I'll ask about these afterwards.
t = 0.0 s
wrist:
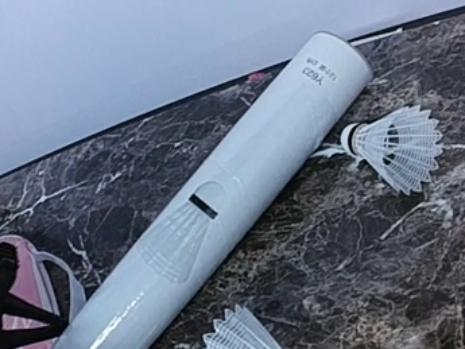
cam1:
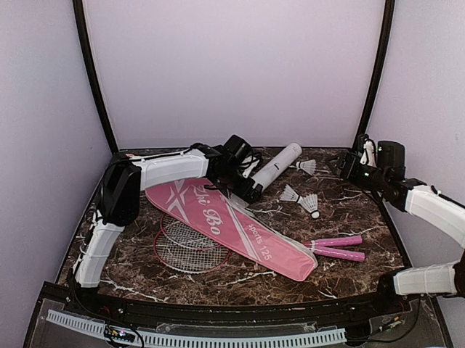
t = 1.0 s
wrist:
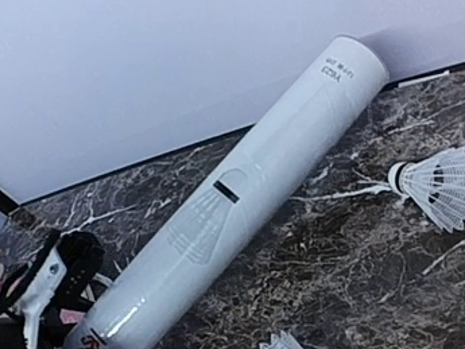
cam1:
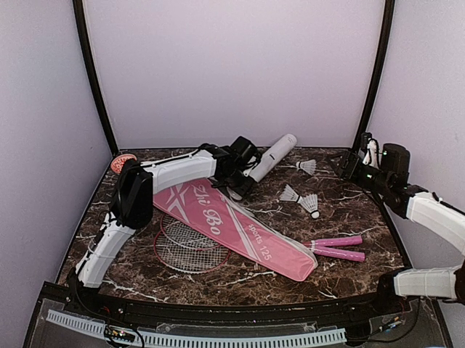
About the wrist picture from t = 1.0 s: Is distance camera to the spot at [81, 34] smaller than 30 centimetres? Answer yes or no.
no

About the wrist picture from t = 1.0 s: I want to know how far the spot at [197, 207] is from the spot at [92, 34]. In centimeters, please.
31.3

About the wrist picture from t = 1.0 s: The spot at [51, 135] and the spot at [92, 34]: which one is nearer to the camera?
spot at [92, 34]

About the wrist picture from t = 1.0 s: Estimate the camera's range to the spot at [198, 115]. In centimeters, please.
62.2

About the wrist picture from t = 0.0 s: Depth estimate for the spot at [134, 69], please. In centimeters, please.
57.4

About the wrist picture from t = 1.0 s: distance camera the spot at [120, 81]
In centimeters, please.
61.0

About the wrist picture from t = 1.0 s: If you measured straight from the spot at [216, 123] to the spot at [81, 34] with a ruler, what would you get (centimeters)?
21.7

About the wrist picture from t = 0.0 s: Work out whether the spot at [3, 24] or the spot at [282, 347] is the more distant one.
spot at [3, 24]

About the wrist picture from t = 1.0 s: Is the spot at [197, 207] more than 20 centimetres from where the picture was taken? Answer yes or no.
yes

